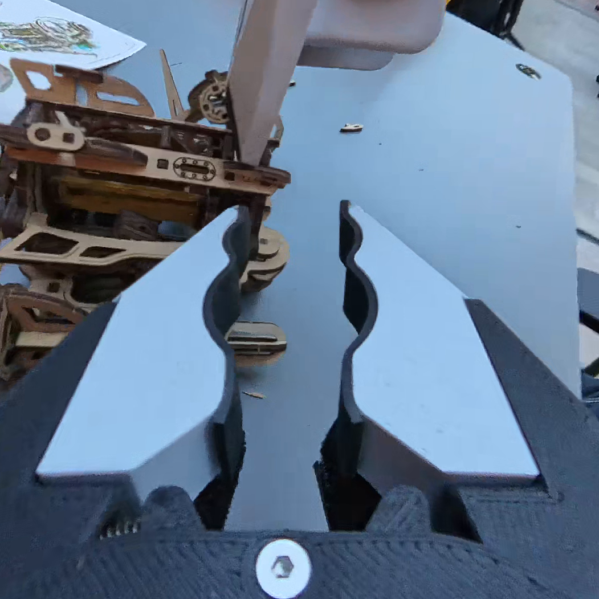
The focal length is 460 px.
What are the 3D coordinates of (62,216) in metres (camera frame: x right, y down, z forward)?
(-0.080, -0.030, 0.153)

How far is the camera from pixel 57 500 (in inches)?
2.52

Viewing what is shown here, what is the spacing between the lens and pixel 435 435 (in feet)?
0.23

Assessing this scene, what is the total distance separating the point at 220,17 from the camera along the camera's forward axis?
38.4cm

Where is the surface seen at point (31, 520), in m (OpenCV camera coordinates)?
(-0.034, 0.027, 0.062)

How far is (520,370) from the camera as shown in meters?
0.08

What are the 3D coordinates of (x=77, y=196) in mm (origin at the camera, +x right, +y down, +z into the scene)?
(-73, -35, 149)

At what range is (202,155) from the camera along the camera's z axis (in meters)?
0.15

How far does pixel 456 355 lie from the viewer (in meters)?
0.08

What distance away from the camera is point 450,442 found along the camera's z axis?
70 mm

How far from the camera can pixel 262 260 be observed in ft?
0.62

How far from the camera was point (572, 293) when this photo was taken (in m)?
0.30
